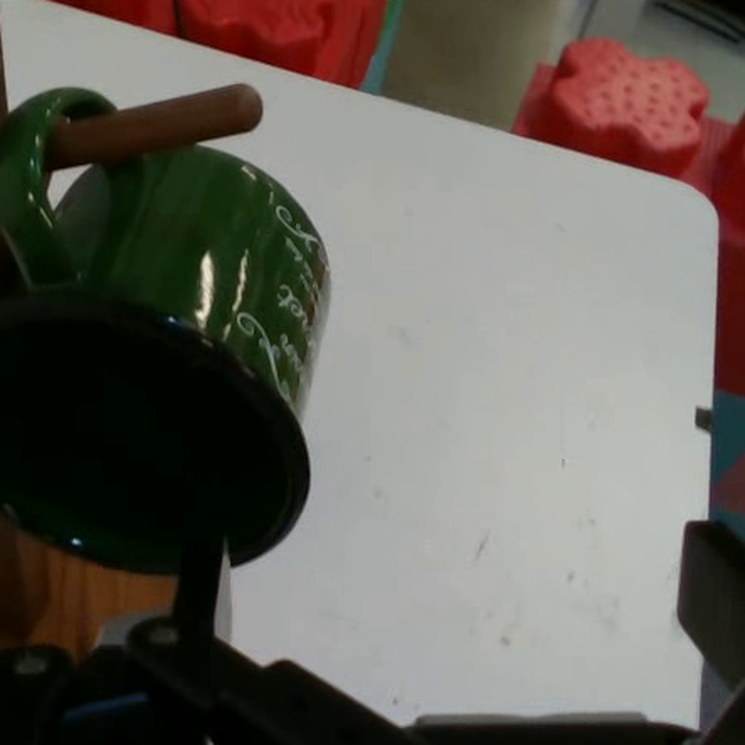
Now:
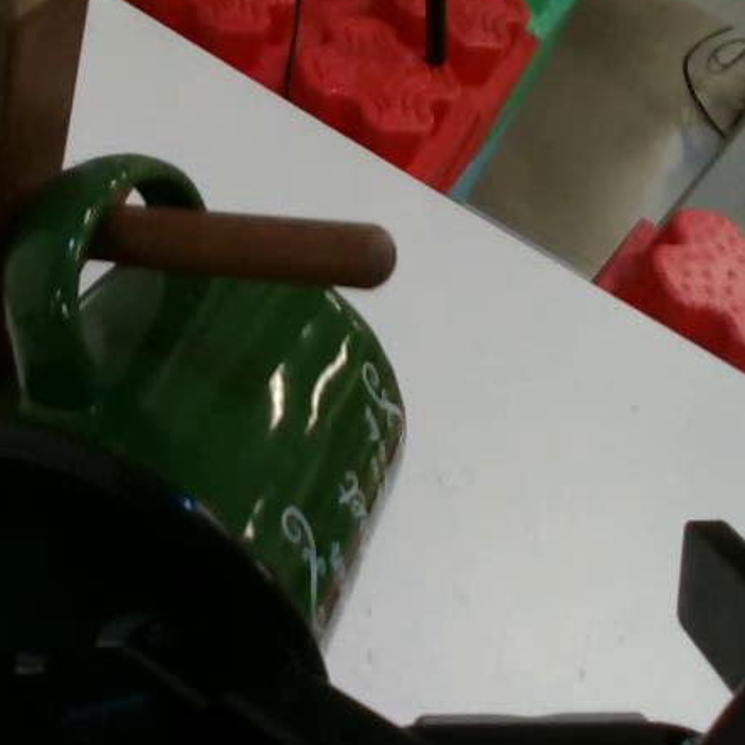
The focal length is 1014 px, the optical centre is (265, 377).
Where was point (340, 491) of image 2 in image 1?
[279, 299]
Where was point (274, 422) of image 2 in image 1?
[212, 258]
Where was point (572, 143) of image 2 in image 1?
[471, 13]
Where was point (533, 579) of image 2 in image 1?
[503, 395]
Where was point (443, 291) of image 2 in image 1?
[366, 172]
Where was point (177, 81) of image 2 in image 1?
[78, 47]
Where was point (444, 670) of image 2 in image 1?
[443, 487]
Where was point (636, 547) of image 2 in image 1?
[587, 346]
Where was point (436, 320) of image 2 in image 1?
[366, 199]
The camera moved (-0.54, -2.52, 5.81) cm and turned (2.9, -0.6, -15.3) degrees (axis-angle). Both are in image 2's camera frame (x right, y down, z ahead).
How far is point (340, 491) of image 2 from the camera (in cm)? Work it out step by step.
Same point in image 1: (279, 299)
Lens distortion: small
Corrected for the turn = (279, 299) rotated by (-2.9, 0.6, 15.3) degrees = (303, 358)
Parallax in y = 358 - 491 = -133 px
Pixels from centre = 358 - 377 = -19 px
Depth = (focal length * move down - pixels from centre * move ahead) / parallax = (1014 * (-2.52) - (-19) * 5.81) / (-133) = (-2555.28 - (-110.39)) / (-133) = -2444.89 / (-133) = 18.4 cm
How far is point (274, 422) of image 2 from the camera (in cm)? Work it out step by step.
Same point in image 1: (212, 258)
Lens distortion: small
Corrected for the turn = (212, 258) rotated by (-2.9, 0.6, 15.3) degrees = (249, 301)
Parallax in y = 301 - 422 = -121 px
Pixels from centre = 301 - 377 = -76 px
Depth = (focal length * move down - pixels from centre * move ahead) / parallax = (1014 * (-2.52) - (-76) * 5.81) / (-121) = (-2555.28 - (-441.56)) / (-121) = -2113.72 / (-121) = 17.5 cm
